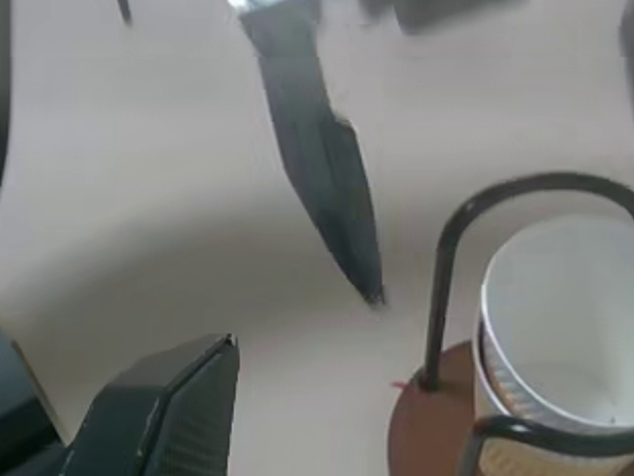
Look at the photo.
nearer the camera, the point at <64, 257> or the point at <88, 452>: The point at <88, 452>
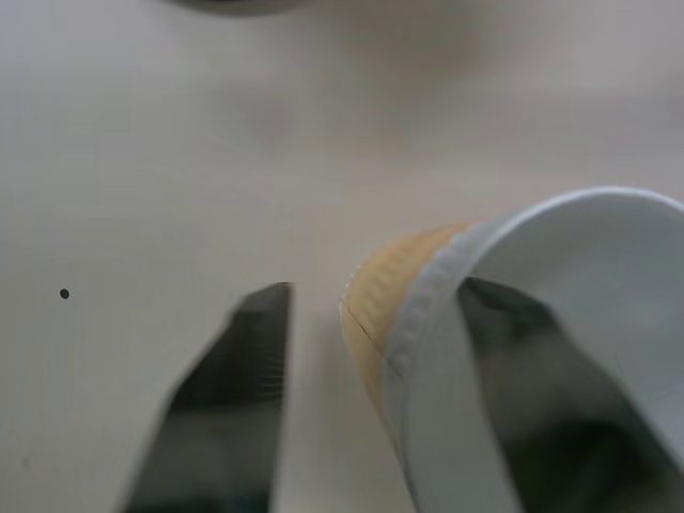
nearer the camera, the point at <211, 84> or the point at <478, 350>: The point at <478, 350>
